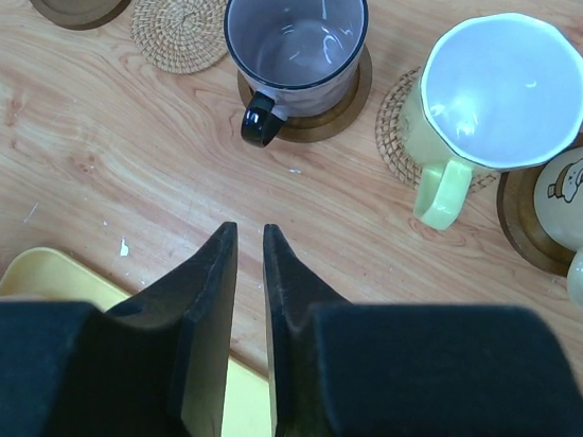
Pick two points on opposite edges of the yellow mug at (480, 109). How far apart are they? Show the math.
Physical size ≈ 7.7 cm
Edge pixels: (436, 44), (519, 167)
Apparent size = √((519 - 436)² + (167 - 44)²) = 148 px
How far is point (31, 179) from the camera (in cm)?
36.8
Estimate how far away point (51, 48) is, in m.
0.378
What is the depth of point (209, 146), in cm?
35.1
